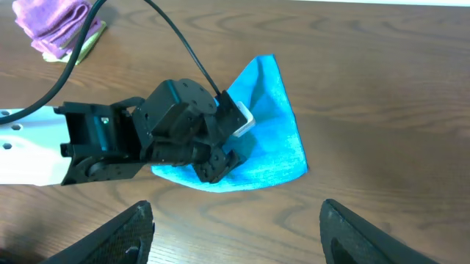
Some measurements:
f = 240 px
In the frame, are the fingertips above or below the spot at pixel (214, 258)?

The fingertips appear above the spot at pixel (214, 258) in the frame.

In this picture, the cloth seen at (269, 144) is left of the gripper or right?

It's right for the cloth seen at (269, 144).

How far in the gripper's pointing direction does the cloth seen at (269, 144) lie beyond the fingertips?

Roughly 0.343 metres ahead of the tips.

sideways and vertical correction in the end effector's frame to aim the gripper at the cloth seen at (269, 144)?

Go 0.070 metres right and 0.146 metres down.

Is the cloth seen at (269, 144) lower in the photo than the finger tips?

No.

